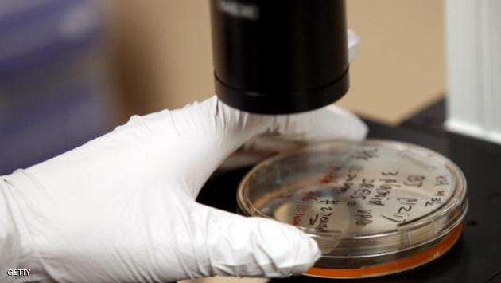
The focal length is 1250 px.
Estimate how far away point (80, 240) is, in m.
0.47
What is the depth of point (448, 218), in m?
0.50
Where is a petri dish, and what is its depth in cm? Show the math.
Location: (363, 203)
Endpoints: (238, 189), (464, 214)
Size in the image = sqrt((464 - 238)^2 + (214 - 189)^2) = 227 px
Real size: about 9.3 cm
Distance = focal length * real size / size in the image = 1250 * 9.3 / 227 = 51.2 cm
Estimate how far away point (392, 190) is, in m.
0.52
